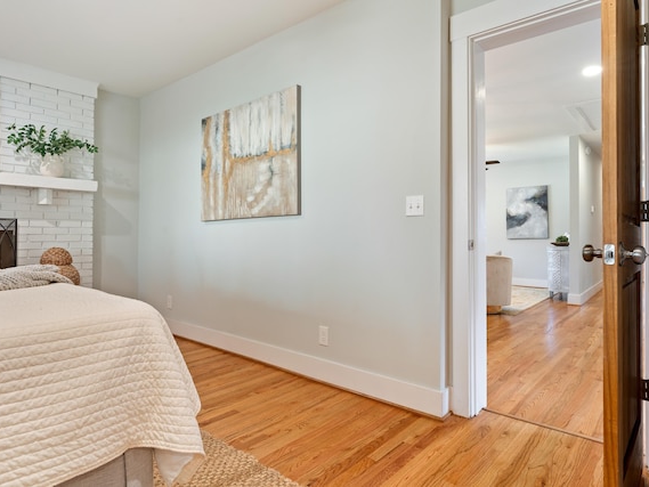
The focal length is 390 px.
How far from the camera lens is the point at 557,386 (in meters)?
2.39

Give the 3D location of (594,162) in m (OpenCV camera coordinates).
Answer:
(4.51, -1.35, 6.36)

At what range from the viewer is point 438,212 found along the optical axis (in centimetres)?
201

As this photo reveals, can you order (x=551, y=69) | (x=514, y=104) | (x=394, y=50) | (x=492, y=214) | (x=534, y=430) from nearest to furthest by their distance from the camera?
1. (x=534, y=430)
2. (x=394, y=50)
3. (x=551, y=69)
4. (x=514, y=104)
5. (x=492, y=214)

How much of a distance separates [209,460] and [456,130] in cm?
192

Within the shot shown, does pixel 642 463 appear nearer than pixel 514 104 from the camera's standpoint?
Yes

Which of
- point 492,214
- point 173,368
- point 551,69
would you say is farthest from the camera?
point 492,214

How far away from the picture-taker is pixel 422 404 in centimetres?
202

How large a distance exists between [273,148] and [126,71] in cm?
178

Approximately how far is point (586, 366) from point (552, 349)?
416 millimetres

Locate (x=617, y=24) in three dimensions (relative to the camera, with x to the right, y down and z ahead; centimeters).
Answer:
(77, -57, 100)

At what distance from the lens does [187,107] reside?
3631 mm

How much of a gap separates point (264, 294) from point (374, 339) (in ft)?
3.33

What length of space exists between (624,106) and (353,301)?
1644 millimetres

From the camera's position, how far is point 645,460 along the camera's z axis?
1.53m

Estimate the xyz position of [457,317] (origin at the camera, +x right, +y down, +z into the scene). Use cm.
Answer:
(70, 39, 201)

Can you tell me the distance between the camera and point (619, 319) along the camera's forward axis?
1.02 m

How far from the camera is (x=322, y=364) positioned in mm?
2511

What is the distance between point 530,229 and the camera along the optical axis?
727 cm

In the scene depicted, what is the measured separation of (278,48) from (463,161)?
1673 millimetres

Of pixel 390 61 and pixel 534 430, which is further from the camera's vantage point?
pixel 390 61

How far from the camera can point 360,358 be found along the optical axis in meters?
2.33

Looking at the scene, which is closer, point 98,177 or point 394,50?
point 394,50
